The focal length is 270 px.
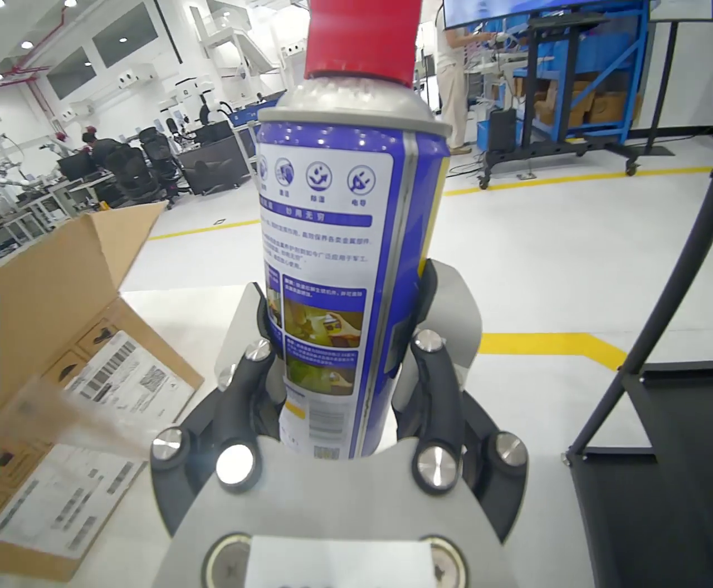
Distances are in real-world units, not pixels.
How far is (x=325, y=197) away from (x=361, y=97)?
0.095ft

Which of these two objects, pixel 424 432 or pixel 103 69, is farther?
pixel 103 69

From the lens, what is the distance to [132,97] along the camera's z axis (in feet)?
16.33

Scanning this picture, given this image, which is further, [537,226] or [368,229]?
[537,226]

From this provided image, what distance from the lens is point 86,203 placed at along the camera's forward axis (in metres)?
3.87

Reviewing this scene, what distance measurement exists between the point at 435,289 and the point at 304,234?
1.94 inches

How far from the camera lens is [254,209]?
10.203ft

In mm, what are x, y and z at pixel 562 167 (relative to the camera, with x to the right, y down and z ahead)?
(1829, -1008, 2084)

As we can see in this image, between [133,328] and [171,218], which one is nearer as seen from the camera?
[133,328]

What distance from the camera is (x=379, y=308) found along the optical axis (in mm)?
89

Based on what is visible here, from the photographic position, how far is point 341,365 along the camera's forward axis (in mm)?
97

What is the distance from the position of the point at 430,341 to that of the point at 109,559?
0.37 meters

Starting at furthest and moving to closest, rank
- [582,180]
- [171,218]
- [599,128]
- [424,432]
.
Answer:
[171,218] > [599,128] > [582,180] > [424,432]

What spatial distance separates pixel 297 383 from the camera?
0.343 feet

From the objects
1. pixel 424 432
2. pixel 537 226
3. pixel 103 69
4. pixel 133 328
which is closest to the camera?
pixel 424 432

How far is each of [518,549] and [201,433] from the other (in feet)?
2.72

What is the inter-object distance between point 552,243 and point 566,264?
0.21 meters

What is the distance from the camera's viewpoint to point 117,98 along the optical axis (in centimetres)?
498.3

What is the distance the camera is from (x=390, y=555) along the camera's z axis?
45mm

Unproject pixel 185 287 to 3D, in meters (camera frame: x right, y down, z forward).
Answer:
(-1.205, -0.001, 2.008)

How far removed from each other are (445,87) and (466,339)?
331.4 centimetres

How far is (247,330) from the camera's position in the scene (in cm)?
9.7

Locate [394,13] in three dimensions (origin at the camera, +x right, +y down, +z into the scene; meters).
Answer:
(0.014, -0.074, 0.066)
